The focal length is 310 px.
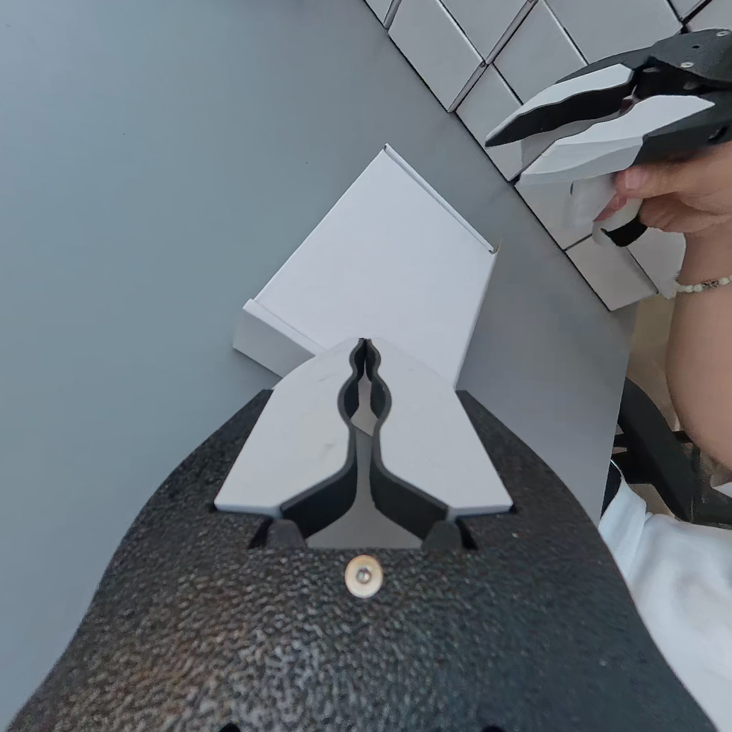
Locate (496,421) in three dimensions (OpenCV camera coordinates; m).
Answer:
(0.035, 0.015, 0.083)

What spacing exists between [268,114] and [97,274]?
17.6 cm

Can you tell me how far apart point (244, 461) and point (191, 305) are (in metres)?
0.129

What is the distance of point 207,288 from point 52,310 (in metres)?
0.066

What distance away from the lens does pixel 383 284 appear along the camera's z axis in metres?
0.163

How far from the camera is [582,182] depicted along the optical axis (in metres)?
0.180

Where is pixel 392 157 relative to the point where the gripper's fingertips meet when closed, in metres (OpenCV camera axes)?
(0.017, -0.124, 0.056)

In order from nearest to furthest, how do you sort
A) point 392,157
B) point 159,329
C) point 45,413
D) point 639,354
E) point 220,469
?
point 220,469 < point 45,413 < point 159,329 < point 392,157 < point 639,354

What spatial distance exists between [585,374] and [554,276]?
0.123 meters

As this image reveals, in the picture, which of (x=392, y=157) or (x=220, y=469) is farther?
(x=392, y=157)

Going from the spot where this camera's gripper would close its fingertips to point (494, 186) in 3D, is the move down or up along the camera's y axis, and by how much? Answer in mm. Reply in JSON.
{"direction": "up", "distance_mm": 203}

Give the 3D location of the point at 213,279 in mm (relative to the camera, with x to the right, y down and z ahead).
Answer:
(-88, -50, 178)

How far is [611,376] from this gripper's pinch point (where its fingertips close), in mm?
372

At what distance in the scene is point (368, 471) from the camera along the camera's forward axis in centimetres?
18.8

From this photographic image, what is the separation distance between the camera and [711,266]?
254 millimetres

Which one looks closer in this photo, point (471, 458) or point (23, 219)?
point (471, 458)

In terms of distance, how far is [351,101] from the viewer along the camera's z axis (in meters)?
0.284

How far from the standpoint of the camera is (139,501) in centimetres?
13.4

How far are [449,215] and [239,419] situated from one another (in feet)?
0.642

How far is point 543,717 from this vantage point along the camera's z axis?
0.120 feet

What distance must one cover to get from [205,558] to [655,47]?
1.111ft

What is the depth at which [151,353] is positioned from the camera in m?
0.152

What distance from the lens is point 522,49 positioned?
30.0cm

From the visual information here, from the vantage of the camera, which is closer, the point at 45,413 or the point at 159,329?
the point at 45,413

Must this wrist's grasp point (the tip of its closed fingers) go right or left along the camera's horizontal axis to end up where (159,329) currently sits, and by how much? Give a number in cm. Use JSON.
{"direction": "left", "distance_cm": 10.5}

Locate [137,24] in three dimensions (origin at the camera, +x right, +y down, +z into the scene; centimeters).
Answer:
(-14.9, -22.3, 20.0)

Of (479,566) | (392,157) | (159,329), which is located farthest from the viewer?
(392,157)
